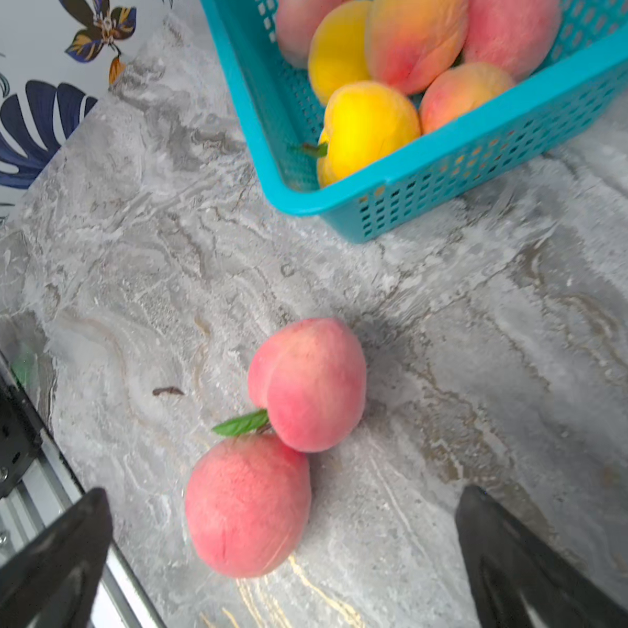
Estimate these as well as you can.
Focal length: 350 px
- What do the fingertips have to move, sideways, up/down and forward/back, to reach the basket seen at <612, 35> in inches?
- Right: 5.9 in, then up: 4.7 in, then forward: 5.4 in
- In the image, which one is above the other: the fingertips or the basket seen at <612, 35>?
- The basket seen at <612, 35>
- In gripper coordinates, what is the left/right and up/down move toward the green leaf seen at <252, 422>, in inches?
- Left: 0.9 in, then down: 2.8 in
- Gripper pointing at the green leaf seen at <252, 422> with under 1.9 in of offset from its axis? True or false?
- False
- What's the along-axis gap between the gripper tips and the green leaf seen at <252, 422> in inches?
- 4.1 in
